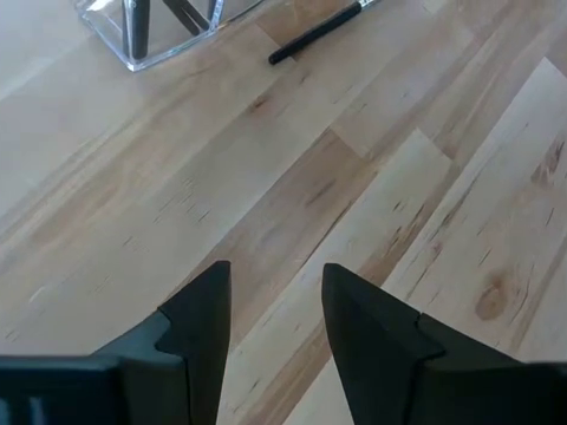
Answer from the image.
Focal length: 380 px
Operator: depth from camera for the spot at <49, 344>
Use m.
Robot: ~0.17 m
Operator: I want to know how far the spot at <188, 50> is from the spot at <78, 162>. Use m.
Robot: ~0.09 m
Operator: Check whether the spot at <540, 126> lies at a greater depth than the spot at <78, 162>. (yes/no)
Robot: yes
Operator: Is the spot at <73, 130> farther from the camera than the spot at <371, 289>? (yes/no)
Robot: yes
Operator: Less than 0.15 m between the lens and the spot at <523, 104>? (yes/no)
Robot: no
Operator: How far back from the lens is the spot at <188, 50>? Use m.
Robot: ~0.23 m
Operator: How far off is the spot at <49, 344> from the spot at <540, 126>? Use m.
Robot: ~0.36 m
